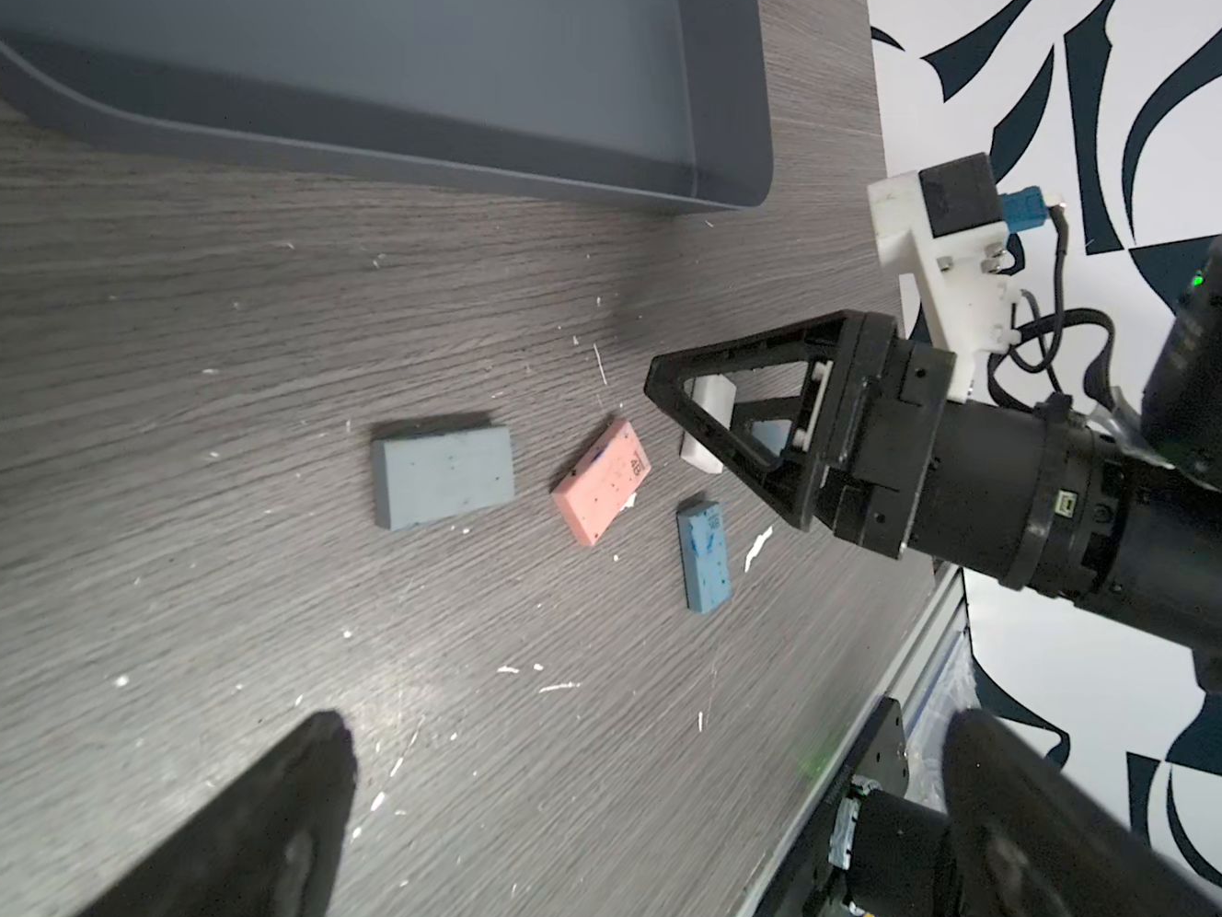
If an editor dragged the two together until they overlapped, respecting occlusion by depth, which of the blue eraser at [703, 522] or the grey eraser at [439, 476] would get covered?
the blue eraser
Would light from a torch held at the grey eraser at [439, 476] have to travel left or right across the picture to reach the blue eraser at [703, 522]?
right
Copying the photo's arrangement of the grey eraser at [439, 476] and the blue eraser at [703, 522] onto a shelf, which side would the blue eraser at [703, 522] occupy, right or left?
right
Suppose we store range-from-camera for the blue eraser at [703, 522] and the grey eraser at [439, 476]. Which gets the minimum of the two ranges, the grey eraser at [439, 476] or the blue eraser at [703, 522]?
the grey eraser
